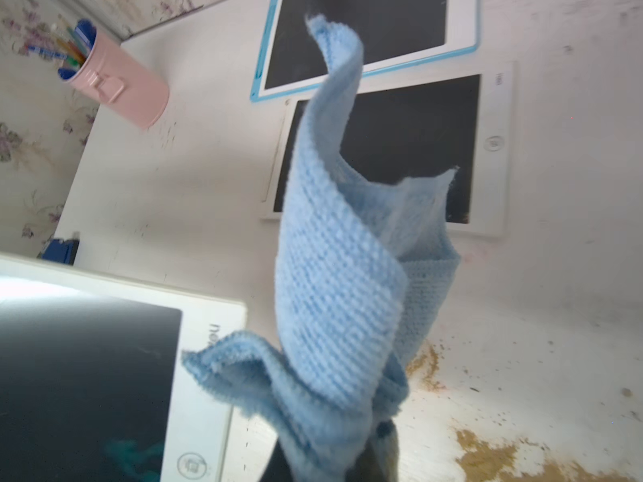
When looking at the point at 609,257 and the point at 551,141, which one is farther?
the point at 551,141

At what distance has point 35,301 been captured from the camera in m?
0.133

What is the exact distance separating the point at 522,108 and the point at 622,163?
0.266ft

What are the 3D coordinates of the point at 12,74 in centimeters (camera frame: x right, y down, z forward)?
(-60.3, -30.3, 52.1)

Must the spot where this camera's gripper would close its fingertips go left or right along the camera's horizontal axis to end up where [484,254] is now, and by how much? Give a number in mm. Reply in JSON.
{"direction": "right", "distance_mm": 135}

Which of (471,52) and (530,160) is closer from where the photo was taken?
(530,160)

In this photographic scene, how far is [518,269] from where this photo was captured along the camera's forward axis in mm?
213

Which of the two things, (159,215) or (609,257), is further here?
(159,215)

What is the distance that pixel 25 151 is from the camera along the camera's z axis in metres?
0.545

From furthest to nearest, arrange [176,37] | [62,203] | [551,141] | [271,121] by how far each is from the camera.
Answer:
[62,203]
[176,37]
[271,121]
[551,141]

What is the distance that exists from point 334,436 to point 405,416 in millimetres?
194

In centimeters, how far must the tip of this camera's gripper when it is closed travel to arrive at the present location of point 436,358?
16.2

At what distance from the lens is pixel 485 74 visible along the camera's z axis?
25.7cm

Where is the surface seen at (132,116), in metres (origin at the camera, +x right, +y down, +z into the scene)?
(-0.325, -0.200, 0.462)

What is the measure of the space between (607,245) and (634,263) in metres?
0.017

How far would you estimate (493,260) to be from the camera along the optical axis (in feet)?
0.724

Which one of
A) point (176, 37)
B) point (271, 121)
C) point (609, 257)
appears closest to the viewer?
point (609, 257)

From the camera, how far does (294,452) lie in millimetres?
63

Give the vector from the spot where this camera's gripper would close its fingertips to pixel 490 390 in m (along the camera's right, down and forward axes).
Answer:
(0.126, 0.054, 0.107)

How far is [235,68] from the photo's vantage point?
423 mm

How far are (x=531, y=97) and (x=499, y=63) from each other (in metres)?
0.046

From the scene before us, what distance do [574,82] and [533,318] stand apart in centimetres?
18.7

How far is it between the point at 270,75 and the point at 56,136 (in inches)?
21.45

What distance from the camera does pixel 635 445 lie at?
0.550 feet

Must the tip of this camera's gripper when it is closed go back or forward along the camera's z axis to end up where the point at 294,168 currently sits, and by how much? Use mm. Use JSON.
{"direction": "back", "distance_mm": 24}

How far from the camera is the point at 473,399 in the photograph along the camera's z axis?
0.674 feet

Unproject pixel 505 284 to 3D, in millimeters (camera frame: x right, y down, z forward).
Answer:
(145, 32, 214)
